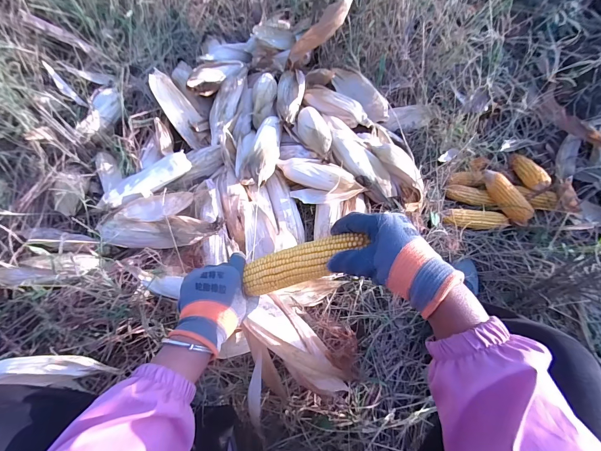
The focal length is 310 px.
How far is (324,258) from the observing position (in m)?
0.375

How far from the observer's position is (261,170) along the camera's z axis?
0.678 metres

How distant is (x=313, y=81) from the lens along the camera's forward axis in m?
0.961

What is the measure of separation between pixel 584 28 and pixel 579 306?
93.8 cm

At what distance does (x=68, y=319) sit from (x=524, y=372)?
733 mm

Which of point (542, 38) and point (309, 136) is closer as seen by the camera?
point (309, 136)

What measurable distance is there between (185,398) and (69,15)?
1081mm

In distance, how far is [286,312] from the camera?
19.04 inches

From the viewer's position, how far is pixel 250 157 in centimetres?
70.8

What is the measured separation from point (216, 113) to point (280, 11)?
50.6 cm

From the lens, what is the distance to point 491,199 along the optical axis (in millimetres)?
834

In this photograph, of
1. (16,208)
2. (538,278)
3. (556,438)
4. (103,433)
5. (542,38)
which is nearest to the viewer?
(556,438)

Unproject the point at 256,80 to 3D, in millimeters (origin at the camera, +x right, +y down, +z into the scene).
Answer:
(-125, -412, 885)

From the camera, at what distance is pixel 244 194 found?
732 millimetres

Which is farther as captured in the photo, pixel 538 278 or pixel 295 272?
pixel 538 278

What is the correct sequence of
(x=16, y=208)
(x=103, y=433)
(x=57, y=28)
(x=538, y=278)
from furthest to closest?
(x=57, y=28) → (x=16, y=208) → (x=538, y=278) → (x=103, y=433)

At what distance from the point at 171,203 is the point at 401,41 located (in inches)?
29.21

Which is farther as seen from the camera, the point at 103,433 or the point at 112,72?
the point at 112,72

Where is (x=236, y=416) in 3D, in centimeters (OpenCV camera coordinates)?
(-12.5, 37.3, 60.7)

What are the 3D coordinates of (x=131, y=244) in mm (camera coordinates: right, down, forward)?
(-375, 42, 688)

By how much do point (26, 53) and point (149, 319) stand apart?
0.834 metres

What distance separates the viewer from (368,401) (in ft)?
2.031

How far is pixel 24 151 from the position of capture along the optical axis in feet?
2.696
